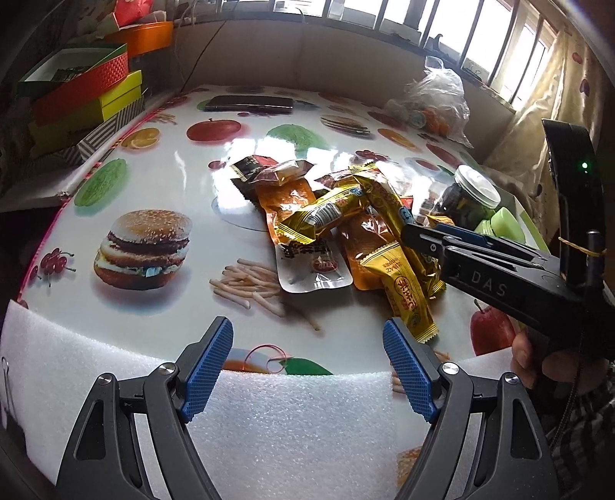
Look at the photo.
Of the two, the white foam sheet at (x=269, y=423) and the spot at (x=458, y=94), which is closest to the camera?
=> In the comparison between the white foam sheet at (x=269, y=423) and the spot at (x=458, y=94), the closer to the camera is the white foam sheet at (x=269, y=423).
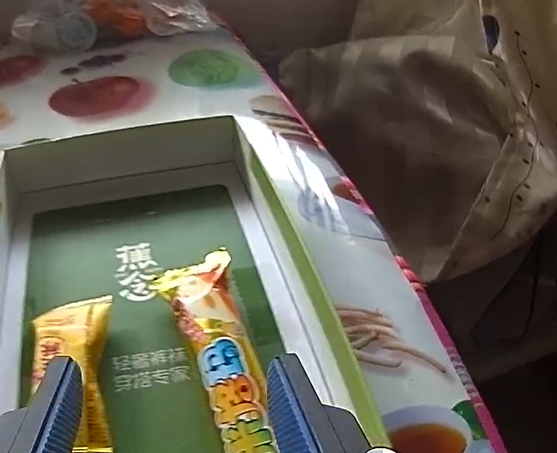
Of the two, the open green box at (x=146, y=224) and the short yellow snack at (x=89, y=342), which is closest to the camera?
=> In the comparison between the open green box at (x=146, y=224) and the short yellow snack at (x=89, y=342), the closer to the camera is the short yellow snack.
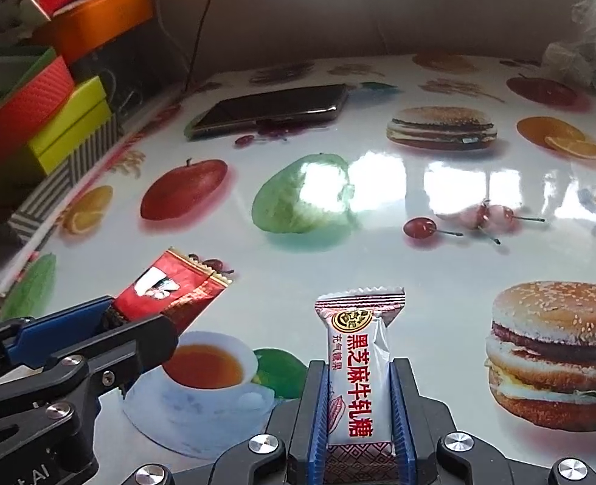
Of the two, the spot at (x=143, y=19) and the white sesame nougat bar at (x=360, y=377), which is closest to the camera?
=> In the comparison between the spot at (x=143, y=19) and the white sesame nougat bar at (x=360, y=377), the closer to the camera is the white sesame nougat bar at (x=360, y=377).
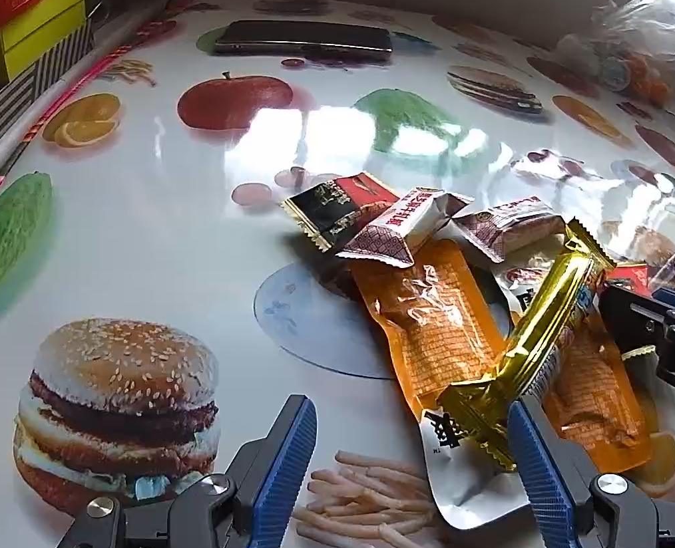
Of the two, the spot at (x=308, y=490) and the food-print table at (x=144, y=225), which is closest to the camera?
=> In the comparison between the spot at (x=308, y=490) and the food-print table at (x=144, y=225), the closer to the camera is the spot at (x=308, y=490).
